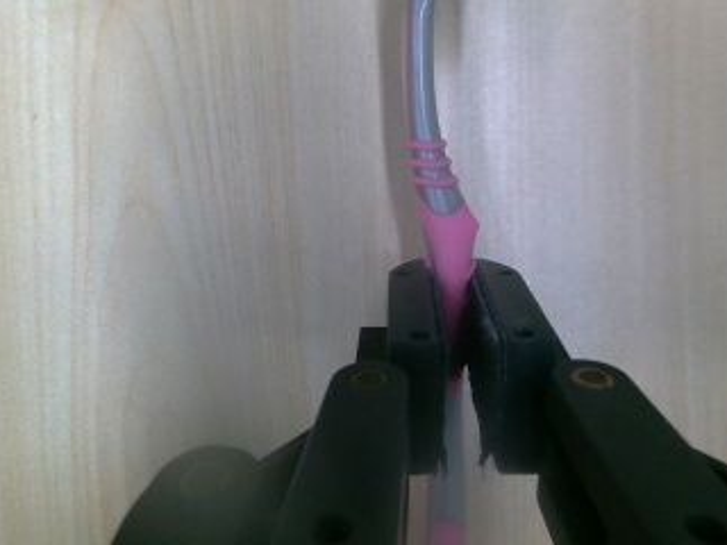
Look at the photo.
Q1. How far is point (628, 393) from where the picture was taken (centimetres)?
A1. Maybe 6.3 cm.

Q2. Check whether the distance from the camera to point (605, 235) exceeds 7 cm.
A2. yes

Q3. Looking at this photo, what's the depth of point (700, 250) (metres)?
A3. It's about 0.112 m away.

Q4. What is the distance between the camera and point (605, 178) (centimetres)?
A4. The depth is 11.2 cm.

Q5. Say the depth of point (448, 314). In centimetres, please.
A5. I'd say 9.5 cm.

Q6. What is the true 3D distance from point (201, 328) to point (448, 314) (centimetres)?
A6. 6.1 cm

